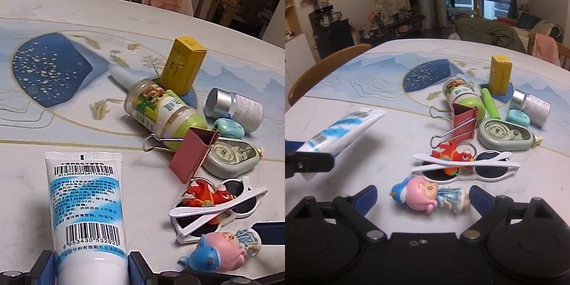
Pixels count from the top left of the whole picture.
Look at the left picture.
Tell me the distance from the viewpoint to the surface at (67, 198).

6.3 inches

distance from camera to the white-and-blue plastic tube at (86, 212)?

6.0 inches

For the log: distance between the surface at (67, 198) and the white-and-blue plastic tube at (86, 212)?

0.6 inches

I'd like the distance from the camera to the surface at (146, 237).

9.9 inches

